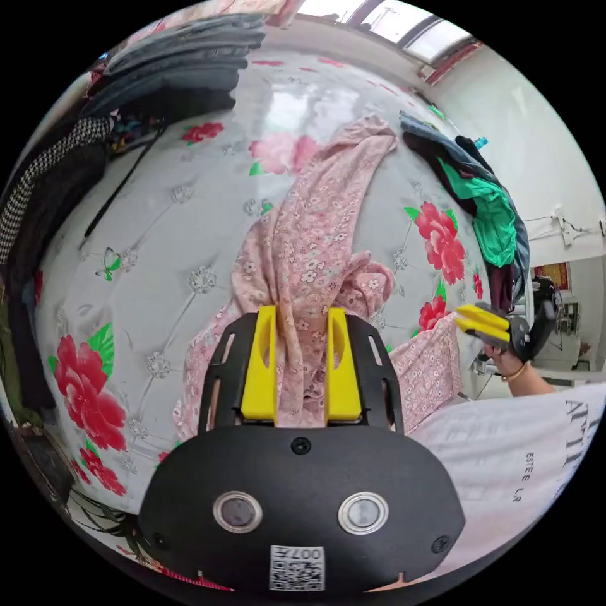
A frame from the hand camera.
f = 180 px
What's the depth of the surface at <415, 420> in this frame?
The depth is 240 millimeters.

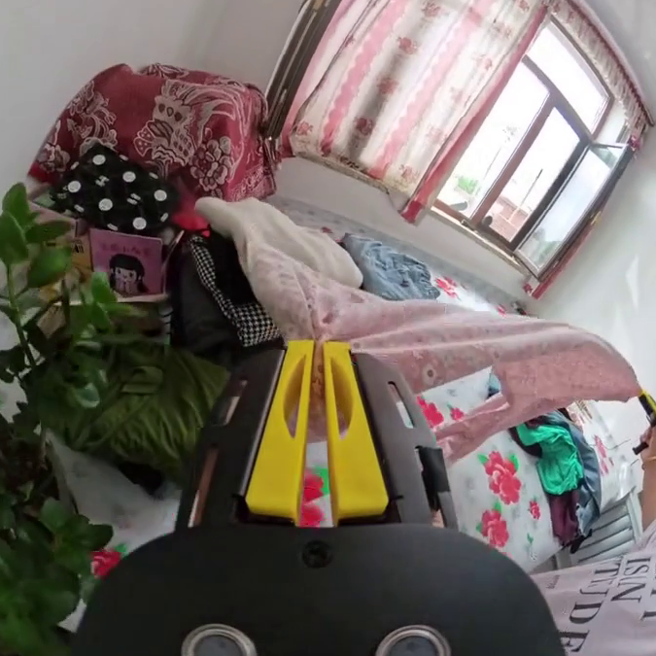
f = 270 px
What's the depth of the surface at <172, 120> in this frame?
The depth is 514 millimeters.

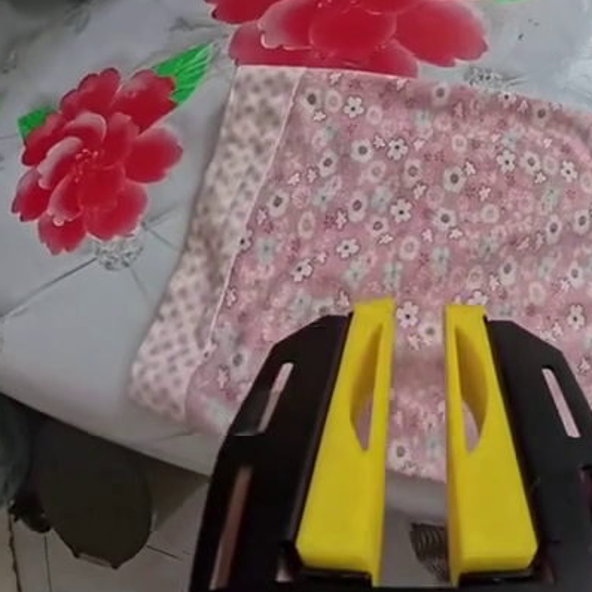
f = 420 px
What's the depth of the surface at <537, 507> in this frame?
The depth is 58 millimeters.

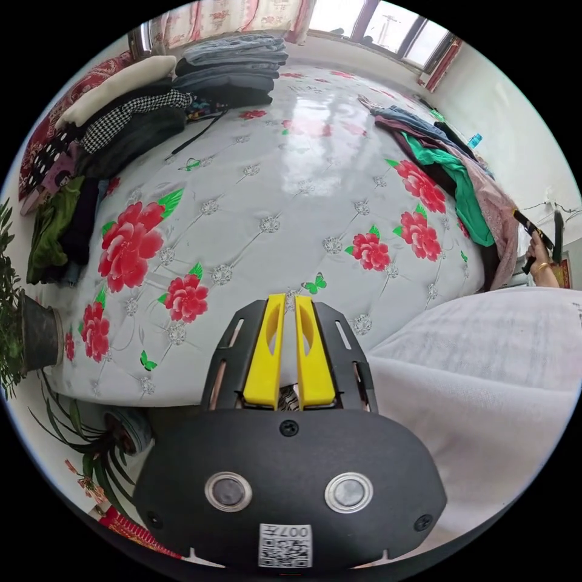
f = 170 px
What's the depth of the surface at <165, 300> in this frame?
The depth is 219 millimeters.

